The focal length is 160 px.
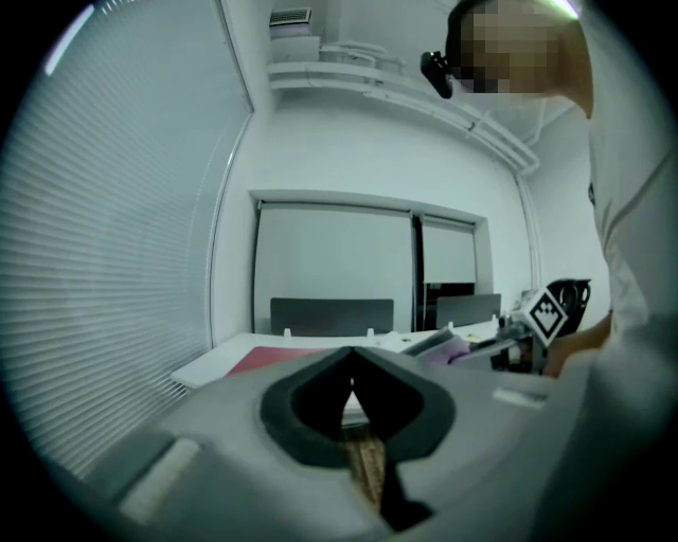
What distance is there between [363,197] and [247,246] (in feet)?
3.359

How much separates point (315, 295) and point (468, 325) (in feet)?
4.309

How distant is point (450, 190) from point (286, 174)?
4.954ft

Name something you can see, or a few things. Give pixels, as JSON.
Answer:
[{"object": "thin red strip", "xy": [277, 360]}]

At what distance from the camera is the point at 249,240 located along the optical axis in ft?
3.896

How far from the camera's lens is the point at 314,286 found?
1.231 metres

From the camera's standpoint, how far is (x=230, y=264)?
933 millimetres

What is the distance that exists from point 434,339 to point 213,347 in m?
1.078

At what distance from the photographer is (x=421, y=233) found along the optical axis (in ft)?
4.736

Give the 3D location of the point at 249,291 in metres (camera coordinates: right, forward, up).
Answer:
(-0.795, 1.216, -0.184)

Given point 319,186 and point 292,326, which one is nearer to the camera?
point 292,326

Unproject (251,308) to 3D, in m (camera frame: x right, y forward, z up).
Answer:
(-0.799, 1.241, -0.335)

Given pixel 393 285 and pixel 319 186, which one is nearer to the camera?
pixel 319 186

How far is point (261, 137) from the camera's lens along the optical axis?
1083mm

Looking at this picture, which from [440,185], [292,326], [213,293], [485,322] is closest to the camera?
[213,293]

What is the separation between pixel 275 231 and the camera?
4.048 feet

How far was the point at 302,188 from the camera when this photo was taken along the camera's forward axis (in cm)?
113.7

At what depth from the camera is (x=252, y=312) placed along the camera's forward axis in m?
1.242
